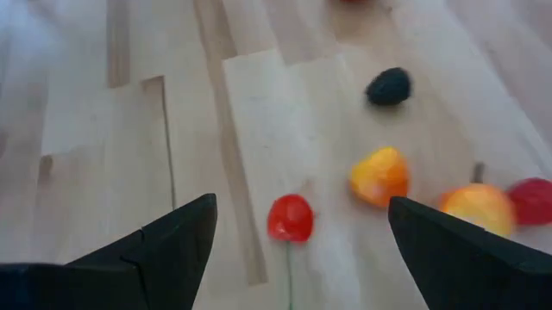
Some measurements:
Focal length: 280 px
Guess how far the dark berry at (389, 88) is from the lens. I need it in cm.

16.7 cm

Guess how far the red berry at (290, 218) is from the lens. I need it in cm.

13.8 cm

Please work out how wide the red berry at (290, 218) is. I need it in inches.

0.9 in

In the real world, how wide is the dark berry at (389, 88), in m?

0.027 m

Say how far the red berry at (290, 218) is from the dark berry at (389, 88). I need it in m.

0.098 m

